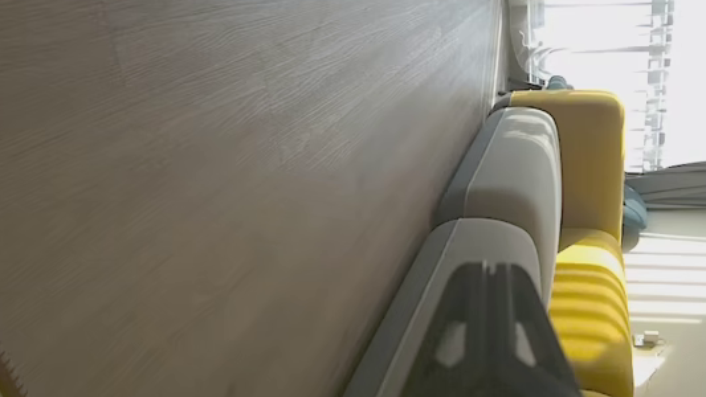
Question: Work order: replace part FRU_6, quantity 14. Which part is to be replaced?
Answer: The part to be replaced is FRU_6.

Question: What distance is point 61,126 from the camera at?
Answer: Depth: 0.67 m.

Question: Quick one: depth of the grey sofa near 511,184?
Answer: Around 1.94 m.

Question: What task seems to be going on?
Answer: no clear task; gripper near a sofa

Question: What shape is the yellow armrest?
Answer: The yellow armrest is a blocky rectangle with rounded corners.

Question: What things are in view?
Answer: sofa, cushions, wood-grain surface, window blinds, gripper

